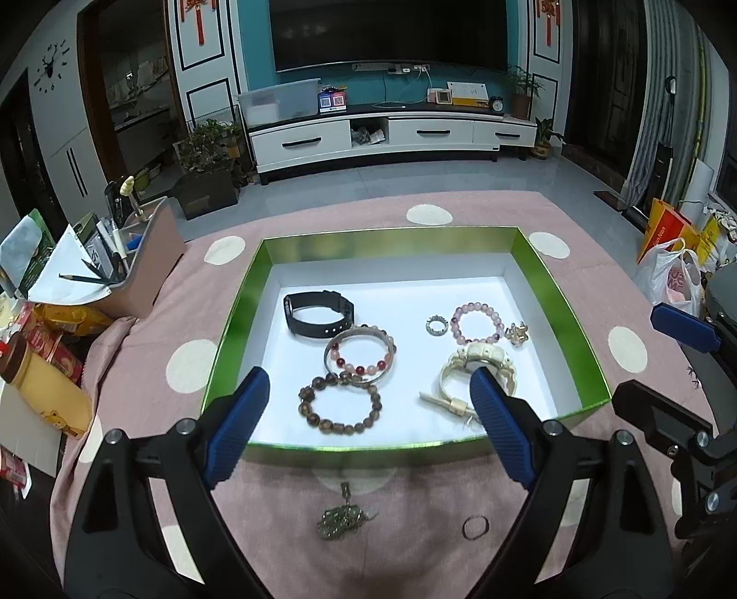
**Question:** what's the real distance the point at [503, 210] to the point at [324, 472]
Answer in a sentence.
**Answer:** I get 0.463m.

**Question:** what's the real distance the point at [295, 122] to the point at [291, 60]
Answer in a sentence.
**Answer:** I get 0.496m.

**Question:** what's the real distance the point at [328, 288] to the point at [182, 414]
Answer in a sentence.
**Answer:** I get 0.214m.

